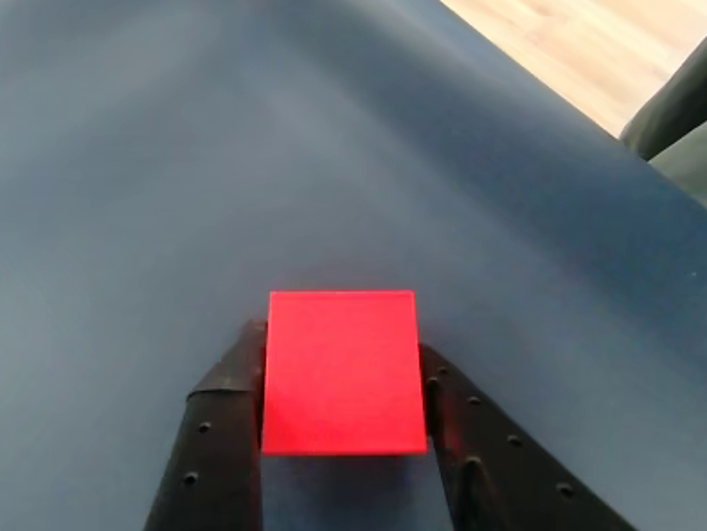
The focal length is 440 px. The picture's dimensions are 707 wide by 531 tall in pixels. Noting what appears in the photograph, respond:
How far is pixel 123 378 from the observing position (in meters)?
0.14

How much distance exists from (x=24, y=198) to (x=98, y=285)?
4.6cm

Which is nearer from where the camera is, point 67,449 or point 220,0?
point 67,449

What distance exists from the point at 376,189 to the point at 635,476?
0.12m

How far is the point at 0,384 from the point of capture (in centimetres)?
13.7

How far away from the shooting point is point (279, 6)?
0.19m

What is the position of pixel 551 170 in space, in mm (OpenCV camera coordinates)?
(75, -37, 171)

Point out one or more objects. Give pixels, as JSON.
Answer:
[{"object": "red cube", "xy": [340, 373]}]

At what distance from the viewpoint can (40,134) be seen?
0.16 m

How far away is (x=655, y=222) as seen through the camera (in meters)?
0.17

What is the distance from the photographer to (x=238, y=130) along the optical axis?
0.17 meters

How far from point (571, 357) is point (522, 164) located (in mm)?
71

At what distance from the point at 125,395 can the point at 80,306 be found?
0.03m

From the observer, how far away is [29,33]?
6.83 inches

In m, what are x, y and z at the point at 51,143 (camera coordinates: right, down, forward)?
(-0.117, -0.047, 0.160)

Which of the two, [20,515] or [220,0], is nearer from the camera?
[20,515]

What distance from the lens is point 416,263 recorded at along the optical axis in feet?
0.51
